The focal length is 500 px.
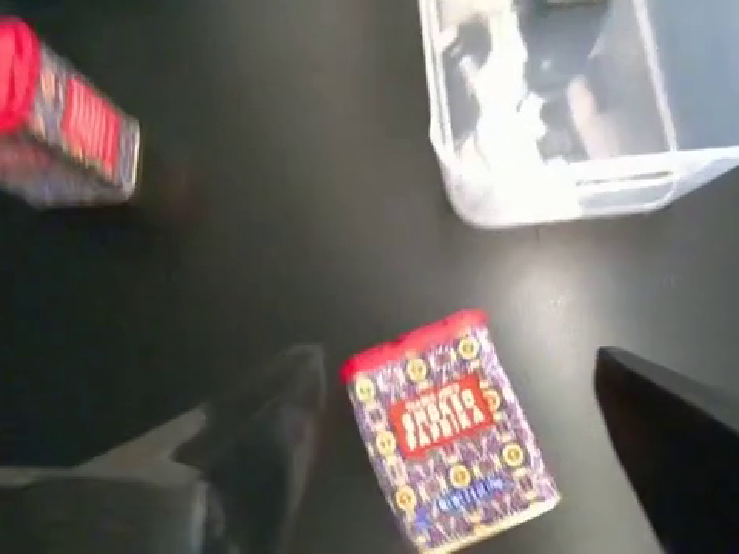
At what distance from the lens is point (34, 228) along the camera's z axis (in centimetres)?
29.2

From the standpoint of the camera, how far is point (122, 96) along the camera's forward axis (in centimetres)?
30.3

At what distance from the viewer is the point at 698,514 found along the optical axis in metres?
0.069

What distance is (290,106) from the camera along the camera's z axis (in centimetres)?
28.6

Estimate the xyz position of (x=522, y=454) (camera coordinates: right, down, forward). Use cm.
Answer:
(5.8, 6.7, 18.1)

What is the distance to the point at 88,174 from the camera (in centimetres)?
25.9

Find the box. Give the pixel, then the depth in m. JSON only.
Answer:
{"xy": [448, 431], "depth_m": 0.186}

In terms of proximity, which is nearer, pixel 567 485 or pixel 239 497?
pixel 239 497

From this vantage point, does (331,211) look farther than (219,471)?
Yes

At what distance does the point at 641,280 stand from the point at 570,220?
1.81 inches

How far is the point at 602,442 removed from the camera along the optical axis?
8.80 inches

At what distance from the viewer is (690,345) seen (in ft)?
0.745

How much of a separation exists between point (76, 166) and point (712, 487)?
0.907ft

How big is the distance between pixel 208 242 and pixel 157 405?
0.286ft

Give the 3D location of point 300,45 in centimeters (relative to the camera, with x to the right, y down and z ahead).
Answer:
(-3.9, -13.5, 29.4)

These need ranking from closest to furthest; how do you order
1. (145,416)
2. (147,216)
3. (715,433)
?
(715,433)
(145,416)
(147,216)

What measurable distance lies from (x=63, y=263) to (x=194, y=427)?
0.844ft

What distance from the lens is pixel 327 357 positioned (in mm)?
251
